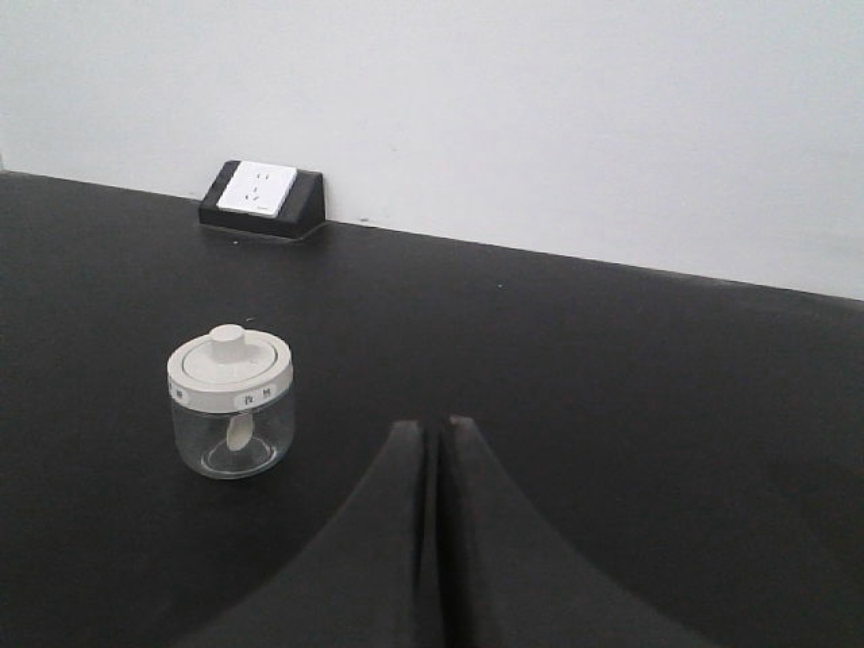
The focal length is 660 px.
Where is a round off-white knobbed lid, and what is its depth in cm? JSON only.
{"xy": [232, 370], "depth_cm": 42.8}
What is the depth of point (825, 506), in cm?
46.2
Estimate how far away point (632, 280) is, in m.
0.799
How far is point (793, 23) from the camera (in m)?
0.687
